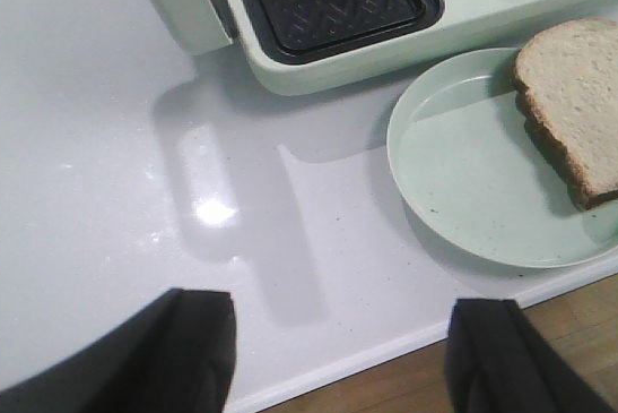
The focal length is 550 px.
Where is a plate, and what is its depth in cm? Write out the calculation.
Position in the image: (469, 173)
Edge pixels: (413, 80), (599, 257)
Size in pixels = √((599 − 413)² + (257 − 80)²) = 257 px
Physical size ≈ 18.0 cm
Depth = focal length × physical size ÷ size in pixels = 550 × 18.0 ÷ 257 = 38.5 cm
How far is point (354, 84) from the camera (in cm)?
44.9
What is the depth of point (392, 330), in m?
0.347
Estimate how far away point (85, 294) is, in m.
0.367
